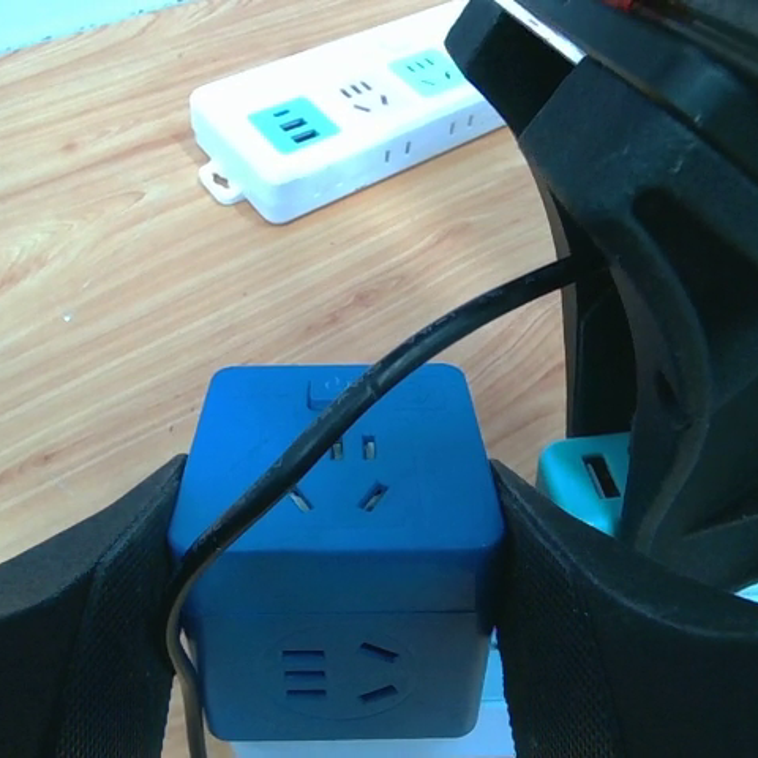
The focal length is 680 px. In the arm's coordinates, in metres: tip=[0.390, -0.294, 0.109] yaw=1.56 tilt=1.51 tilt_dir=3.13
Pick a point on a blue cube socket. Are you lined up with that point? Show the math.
Blue cube socket: at (338, 537)
Going straight down, the gripper lands at: (345, 470)
Error right in the picture ~ -0.002 m
Error up in the picture ~ -0.026 m
Picture right, in the arm's axes = (cos(yaw), sin(yaw)) = (cos(1.56), sin(1.56)) = (0.011, 1.000)
Picture up, in the arm's axes = (-sin(yaw), cos(yaw)) = (-1.000, 0.011)
Move = error right * picture right + error up * picture up = -0.002 * (0.011, 1.000) + (-0.026) * (-1.000, 0.011) = (0.026, -0.002) m
Target = tip + move = (0.390, -0.294) + (0.026, -0.002) = (0.416, -0.296) m
Length of the move = sqrt(0.026**2 + (-0.002)**2) = 0.026 m
Lined up (within 0.02 m)? 0.026 >= 0.02, so no
